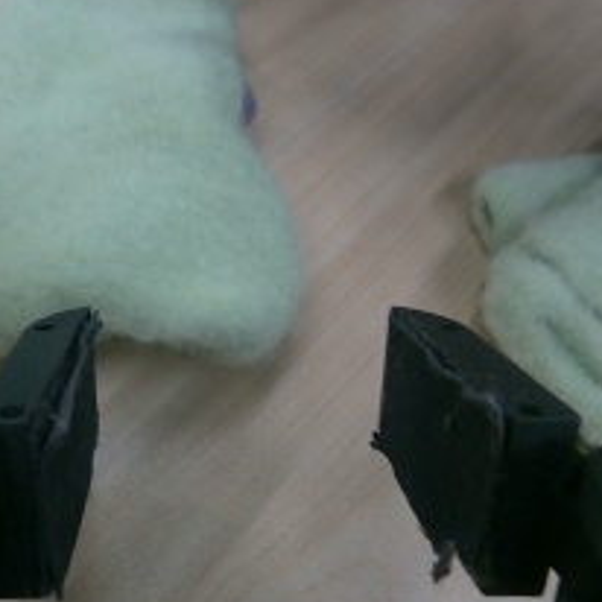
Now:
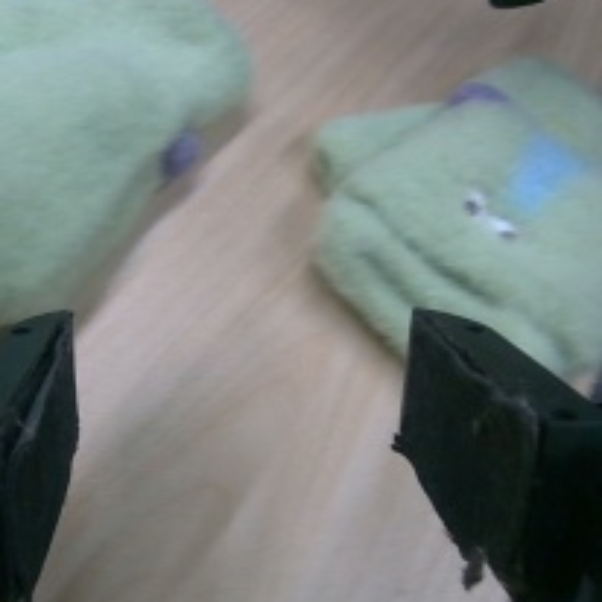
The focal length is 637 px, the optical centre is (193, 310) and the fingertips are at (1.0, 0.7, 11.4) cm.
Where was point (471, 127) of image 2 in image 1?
out of view
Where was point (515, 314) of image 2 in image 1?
out of view
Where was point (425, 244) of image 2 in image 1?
out of view
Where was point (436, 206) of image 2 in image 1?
out of view
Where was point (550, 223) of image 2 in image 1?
out of view
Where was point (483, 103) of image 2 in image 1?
out of view
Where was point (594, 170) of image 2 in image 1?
out of view
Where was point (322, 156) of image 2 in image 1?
[487, 207]
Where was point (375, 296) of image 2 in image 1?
[552, 366]
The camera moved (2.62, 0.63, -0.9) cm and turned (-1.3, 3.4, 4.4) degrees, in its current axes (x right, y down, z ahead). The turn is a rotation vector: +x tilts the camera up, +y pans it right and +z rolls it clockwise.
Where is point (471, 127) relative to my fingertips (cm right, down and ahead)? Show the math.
Match in image 1: out of view, so can't triangulate
Estimated depth ≈ 16.0 cm
Right of the camera = (x - centre x) · depth / focal length = (471 - 193) · 16.0 / 637 = 7.0 cm
Down from the camera = (y - centre y) · depth / focal length = (127 - 310) · 16.0 / 637 = -4.6 cm
Offset = (right, down, depth) - fingertips = (7.0, -4.6, 16.0) - (1.0, 0.7, 11.4) = (6.0, -5.3, 4.6) cm
Between the fingers? no
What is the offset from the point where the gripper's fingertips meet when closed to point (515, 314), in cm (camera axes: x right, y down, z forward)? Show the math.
Match in image 1: out of view, so can't triangulate
Estimated depth ≈ 13.9 cm
Right of the camera = (x - centre x) · depth / focal length = (515 - 193) · 13.9 / 637 = 7.0 cm
Down from the camera = (y - centre y) · depth / focal length = (314 - 310) · 13.9 / 637 = 0.1 cm
Offset = (right, down, depth) - fingertips = (7.0, 0.1, 13.9) - (1.0, 0.7, 11.4) = (6.0, -0.6, 2.5) cm
Between the fingers? no
